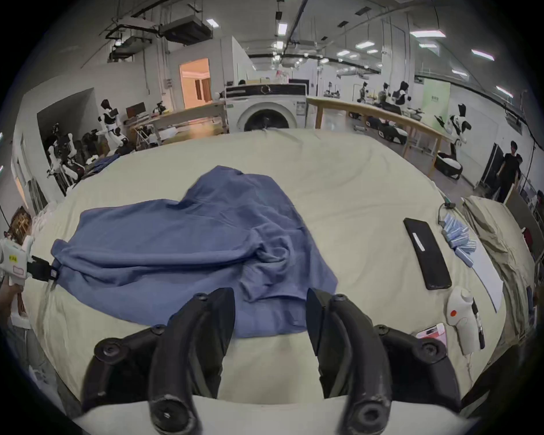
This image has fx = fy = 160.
Query: What is the distance between the camera and the surface at x=332, y=146?
(A) 57 centimetres
(B) 26 centimetres
Result: A
Query: How far into the scene is the surface at x=329, y=269, counting from the camera?
(A) 30 centimetres
(B) 20 centimetres
(C) 14 centimetres
Result: B
Query: What's the distance from my viewpoint to the surface at x=326, y=143?
(A) 94 centimetres
(B) 148 centimetres
(C) 59 centimetres
(D) 38 centimetres
Result: C
Query: Could you estimate how far the surface at x=389, y=320 is from the camera?
(A) 15 centimetres
(B) 25 centimetres
(C) 9 centimetres
Result: A
Query: Let me know how far beyond the surface at x=304, y=197 the surface at x=389, y=96 sits along the viewing direction.
(A) 255 centimetres
(B) 556 centimetres
(C) 117 centimetres
(D) 54 centimetres
Result: A
Query: Please compute the straight-line distance between the surface at x=371, y=109 and the surface at x=332, y=146.
(A) 85 centimetres
(B) 163 centimetres
Result: A
Query: Can you measure the surface at x=326, y=143 to the surface at x=329, y=269?
(A) 55 centimetres
(B) 31 centimetres
Result: A
Query: Please estimate how far the surface at x=304, y=197 lies from the surface at x=389, y=320.
(A) 27 centimetres
(B) 18 centimetres
(C) 40 centimetres
(D) 12 centimetres
Result: A
